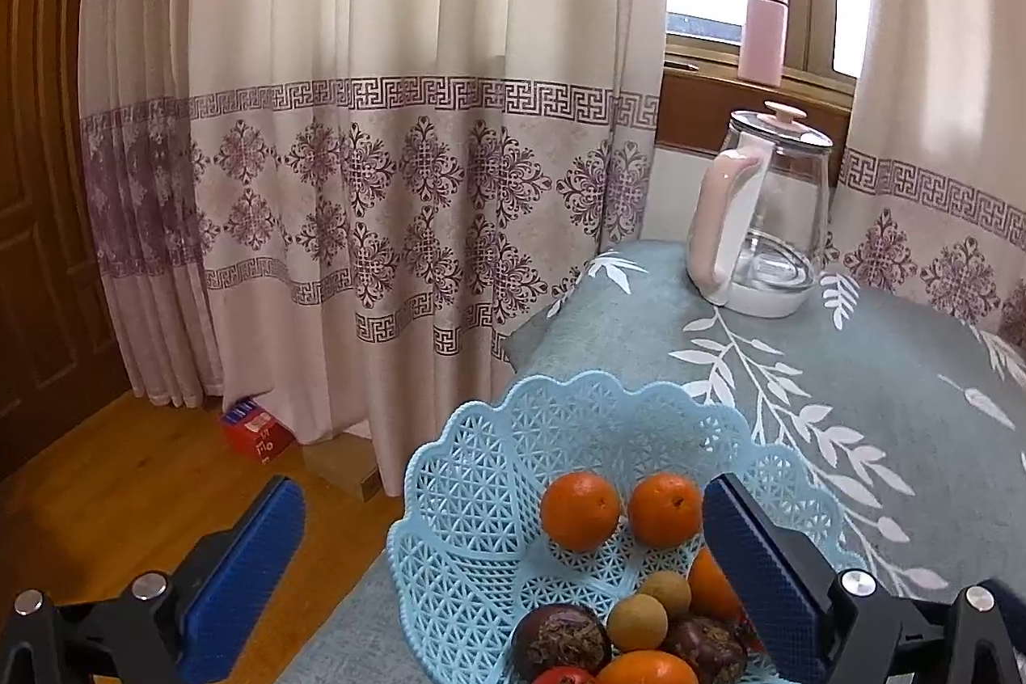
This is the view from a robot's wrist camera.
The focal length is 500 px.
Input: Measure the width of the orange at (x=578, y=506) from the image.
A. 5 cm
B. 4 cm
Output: B. 4 cm
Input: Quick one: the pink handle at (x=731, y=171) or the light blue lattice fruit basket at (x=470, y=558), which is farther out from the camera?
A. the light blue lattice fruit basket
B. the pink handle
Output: B. the pink handle
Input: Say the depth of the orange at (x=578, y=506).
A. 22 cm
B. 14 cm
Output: A. 22 cm
